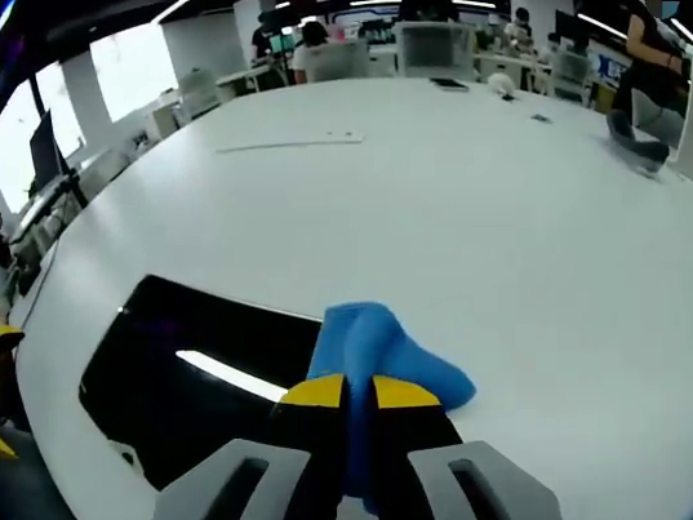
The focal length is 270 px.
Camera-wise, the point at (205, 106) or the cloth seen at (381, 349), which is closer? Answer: The cloth seen at (381, 349), I think.
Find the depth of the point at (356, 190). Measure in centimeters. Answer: It's 28.4 cm away.
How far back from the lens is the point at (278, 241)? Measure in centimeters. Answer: It's about 24.2 cm away.
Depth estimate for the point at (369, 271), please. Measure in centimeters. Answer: I'd say 20.4 cm.
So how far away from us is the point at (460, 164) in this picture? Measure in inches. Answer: Approximately 11.8 in.
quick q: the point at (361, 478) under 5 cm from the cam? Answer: No.
